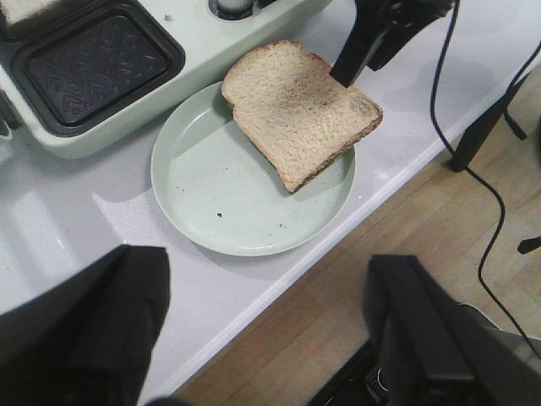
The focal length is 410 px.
> Can you measure pixel 13,89 to pixel 55,152 in centimeters?
Approx. 7.4 centimetres.
> Tell me how far it is between pixel 237,89 and pixel 68,72. (Unit: centimeters)
Approx. 15.4 centimetres.
> So is pixel 390,55 further from the camera than 15 centimetres, would you say?
Yes.
> Check whether the distance from the camera to pixel 320,334 exceeds 260 centimetres.
No.
> Tell me the distance from the camera to pixel 13,89. (Unit: centimeters)
Approx. 36.5 centimetres.
> Guess how far pixel 68,72 is from the lens. (Unit: centimeters)
Approx. 37.9 centimetres.
